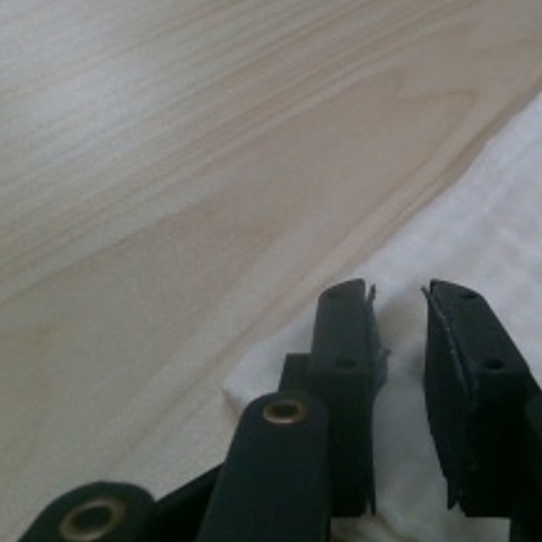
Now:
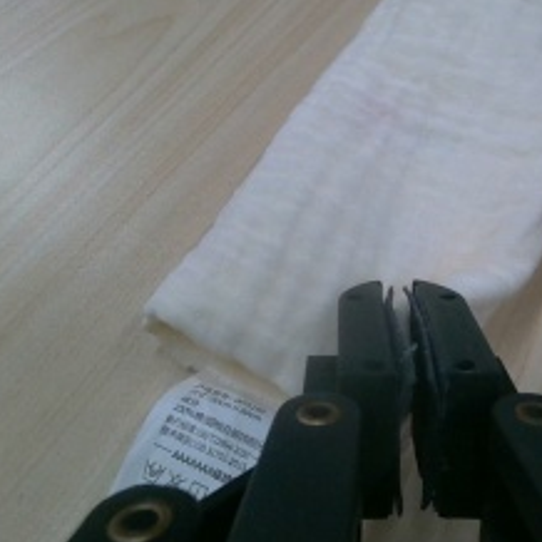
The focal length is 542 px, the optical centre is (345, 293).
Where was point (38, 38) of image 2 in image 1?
[325, 85]
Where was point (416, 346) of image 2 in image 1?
on the gripper
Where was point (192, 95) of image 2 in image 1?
[505, 197]
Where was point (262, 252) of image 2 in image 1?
out of view
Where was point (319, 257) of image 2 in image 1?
out of view
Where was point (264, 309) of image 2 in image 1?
out of view
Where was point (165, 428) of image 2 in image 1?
out of view
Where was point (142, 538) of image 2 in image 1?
on the gripper
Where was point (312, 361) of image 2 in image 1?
on the gripper
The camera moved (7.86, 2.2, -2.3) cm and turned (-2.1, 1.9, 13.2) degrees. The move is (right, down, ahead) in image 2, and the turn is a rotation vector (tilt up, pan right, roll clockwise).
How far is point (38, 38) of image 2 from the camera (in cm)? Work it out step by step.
In image 1: (325, 85)
Lens distortion: small
Without the rotation = (325, 85) rotated by (2.1, -1.9, -13.2) degrees = (257, 74)
Disparity in x = 257 - 38 = 219 px
Pixels from centre = 257 - 345 = -88 px
Depth = (focal length * move right - pixels from centre * move ahead) / disparity = (542 * 7.86 - (-88) * (-2.3)) / 219 = (4260.12 - 202.4) / 219 = 4057.72 / 219 = 18.5 cm
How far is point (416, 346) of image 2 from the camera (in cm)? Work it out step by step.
In image 1: it moves with the camera, so can't triangulate
Depth: about 9.1 cm
